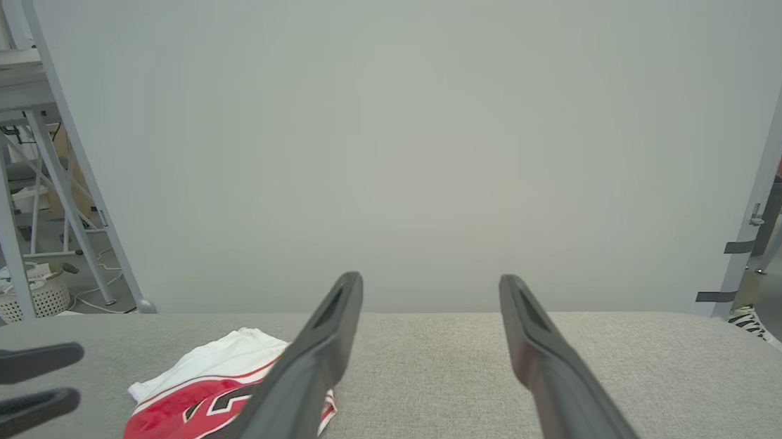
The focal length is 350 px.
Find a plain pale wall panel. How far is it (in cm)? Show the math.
Position in the image: (420, 140)
Edges: (88, 156), (761, 156)
Span in the image = 761 − 88 = 673 px
Real span ≈ 115.2 cm
Distance from the camera = focal length × real span ÷ span in the image = 350 × 115.2 ÷ 673 = 59.9 cm
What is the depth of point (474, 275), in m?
0.63
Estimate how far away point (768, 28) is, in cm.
41.2
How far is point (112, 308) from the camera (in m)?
1.26
